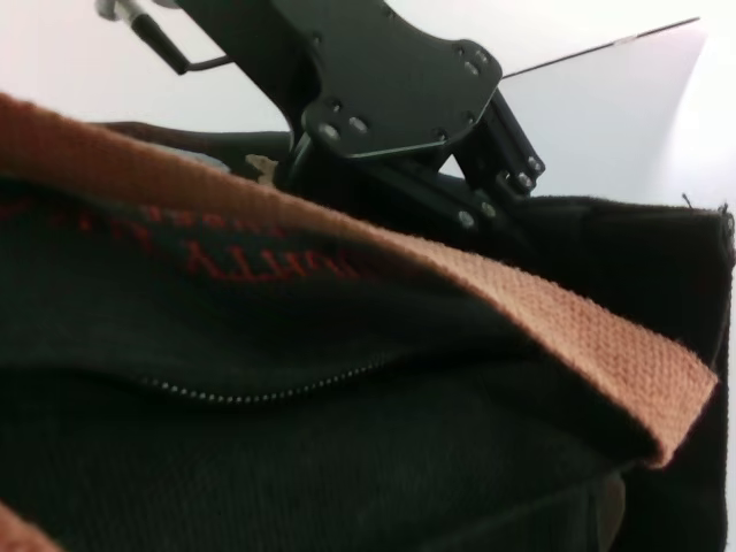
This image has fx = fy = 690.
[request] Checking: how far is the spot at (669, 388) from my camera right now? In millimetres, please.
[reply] 127mm.
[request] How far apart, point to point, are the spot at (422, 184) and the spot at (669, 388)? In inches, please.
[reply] 3in.
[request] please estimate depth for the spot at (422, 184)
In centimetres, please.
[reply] 17cm.
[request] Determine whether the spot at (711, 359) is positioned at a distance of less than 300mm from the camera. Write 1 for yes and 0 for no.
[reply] 1
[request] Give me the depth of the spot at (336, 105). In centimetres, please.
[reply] 16cm.
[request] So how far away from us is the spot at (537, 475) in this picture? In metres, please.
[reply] 0.12m.
